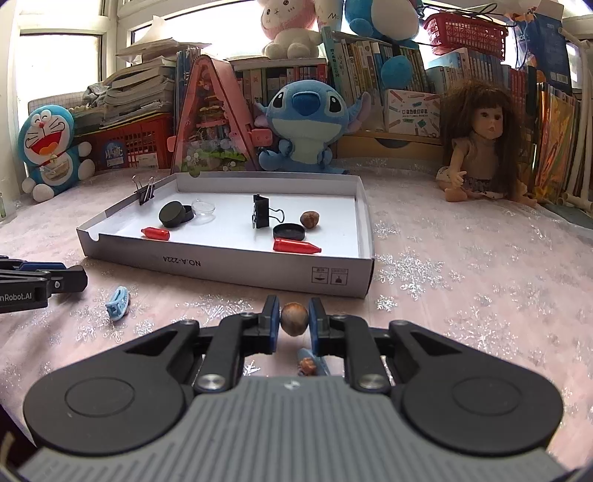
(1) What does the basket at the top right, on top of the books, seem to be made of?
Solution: It seems to be made of plastic.
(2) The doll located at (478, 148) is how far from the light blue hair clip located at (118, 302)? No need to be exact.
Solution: around 58 cm
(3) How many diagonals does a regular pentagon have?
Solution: A regular pentagon has five diagonals.
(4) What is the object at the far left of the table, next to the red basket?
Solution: It is a blue and white Doraemon plush toy.
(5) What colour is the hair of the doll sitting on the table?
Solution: The doll's hair is brown.
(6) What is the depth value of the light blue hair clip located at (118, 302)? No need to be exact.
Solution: around 17 cm
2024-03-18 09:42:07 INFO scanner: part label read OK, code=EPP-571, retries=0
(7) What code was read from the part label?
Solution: The code read from the part label was EPP-571.
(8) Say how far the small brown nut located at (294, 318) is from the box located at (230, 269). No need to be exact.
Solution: around 10 cm
